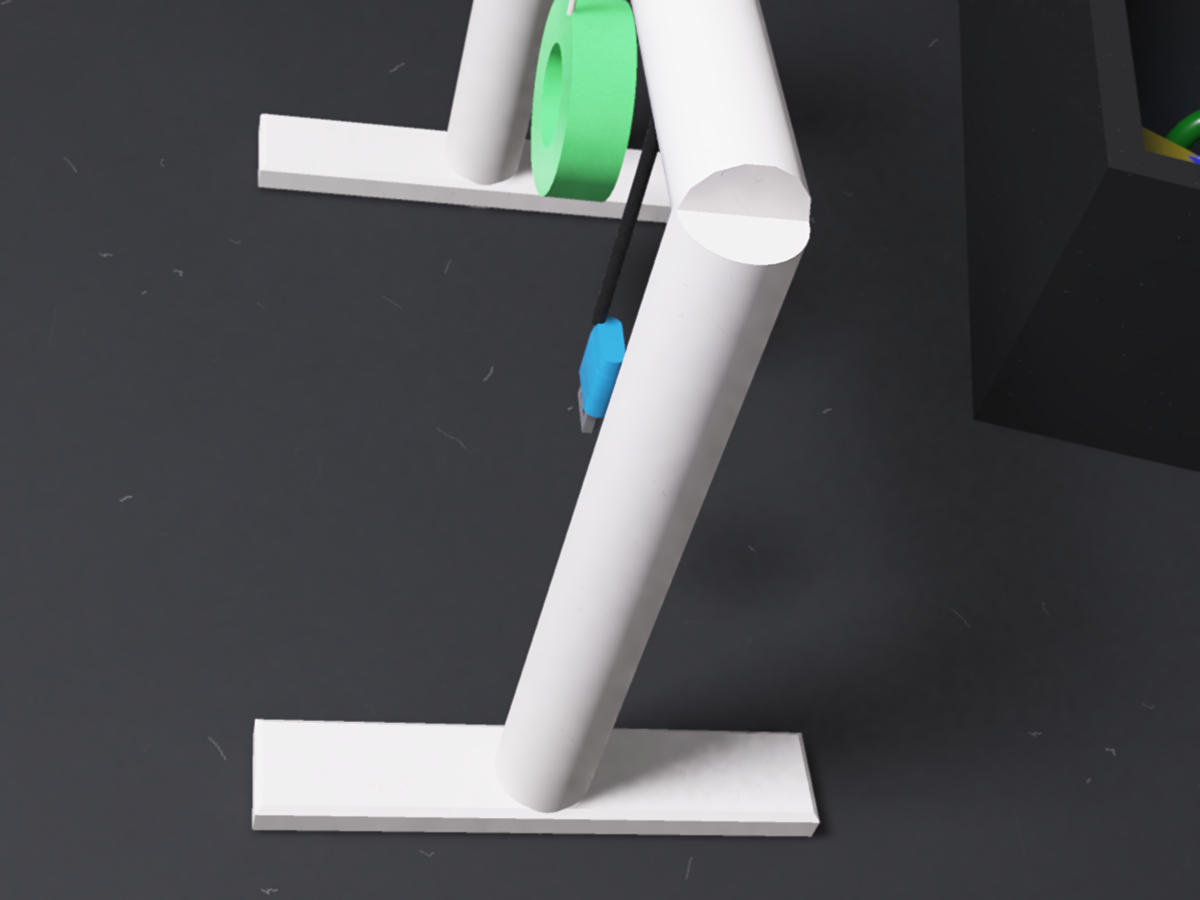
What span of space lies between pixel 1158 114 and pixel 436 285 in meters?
0.351

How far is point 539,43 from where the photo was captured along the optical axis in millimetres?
659

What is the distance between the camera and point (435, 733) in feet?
1.784

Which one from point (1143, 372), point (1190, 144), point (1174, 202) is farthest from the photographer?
point (1190, 144)

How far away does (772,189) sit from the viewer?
1.261ft

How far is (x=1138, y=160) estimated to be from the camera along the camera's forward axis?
0.609 meters

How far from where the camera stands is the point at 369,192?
69.7cm

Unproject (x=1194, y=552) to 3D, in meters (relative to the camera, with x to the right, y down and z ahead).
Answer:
(0.207, 0.036, 0.672)

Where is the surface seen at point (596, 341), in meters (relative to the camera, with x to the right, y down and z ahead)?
(-0.001, -0.028, 0.506)

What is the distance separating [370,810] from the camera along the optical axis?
524 mm

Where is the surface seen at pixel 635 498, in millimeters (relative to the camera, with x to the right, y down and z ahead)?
(8, 11, 435)

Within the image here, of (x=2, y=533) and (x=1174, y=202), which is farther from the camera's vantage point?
(x=1174, y=202)

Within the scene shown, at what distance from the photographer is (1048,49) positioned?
2.306 ft

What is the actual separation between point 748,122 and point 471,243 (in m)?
0.319

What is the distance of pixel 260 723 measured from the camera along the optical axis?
53.5cm

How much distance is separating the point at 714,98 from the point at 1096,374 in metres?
0.318

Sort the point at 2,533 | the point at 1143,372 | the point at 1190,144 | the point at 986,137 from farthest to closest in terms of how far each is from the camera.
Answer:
the point at 986,137 > the point at 1190,144 > the point at 1143,372 > the point at 2,533

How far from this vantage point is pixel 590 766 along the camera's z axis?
0.524m

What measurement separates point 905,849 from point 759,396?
7.02 inches

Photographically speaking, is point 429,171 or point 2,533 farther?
point 429,171

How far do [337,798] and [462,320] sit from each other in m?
0.203

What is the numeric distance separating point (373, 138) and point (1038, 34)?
0.250 m

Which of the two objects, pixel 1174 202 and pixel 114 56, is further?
pixel 114 56
